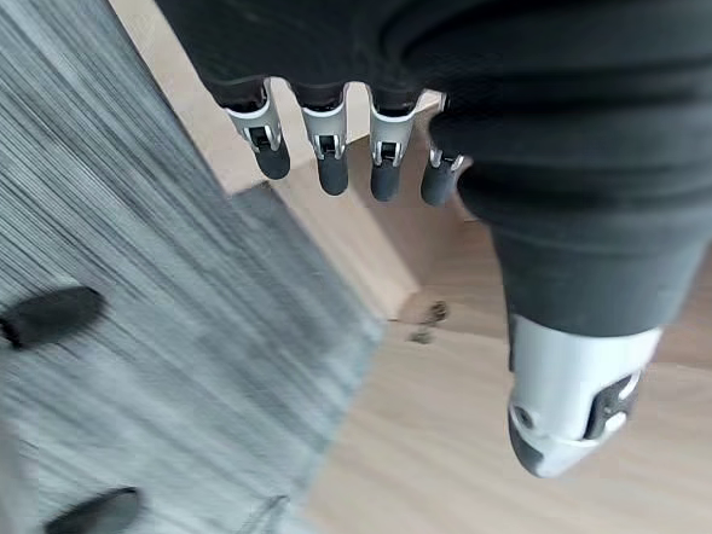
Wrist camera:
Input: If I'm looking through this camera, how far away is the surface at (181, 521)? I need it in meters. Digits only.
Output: 0.584
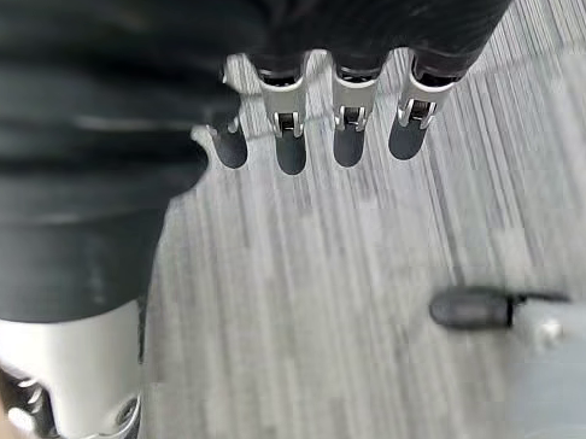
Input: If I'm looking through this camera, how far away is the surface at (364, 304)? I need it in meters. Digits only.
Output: 0.593
